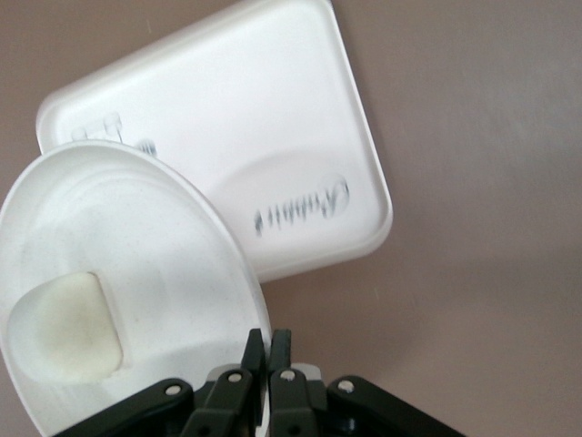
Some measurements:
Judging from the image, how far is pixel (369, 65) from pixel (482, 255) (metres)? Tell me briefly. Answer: They're about 0.171 m apart.
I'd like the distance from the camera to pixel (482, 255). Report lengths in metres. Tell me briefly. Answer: 0.265 m from the camera.
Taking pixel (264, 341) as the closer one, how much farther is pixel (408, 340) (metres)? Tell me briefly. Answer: Around 0.131 m deeper.
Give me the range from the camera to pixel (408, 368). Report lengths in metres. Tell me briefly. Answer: Looks like 0.282 m.
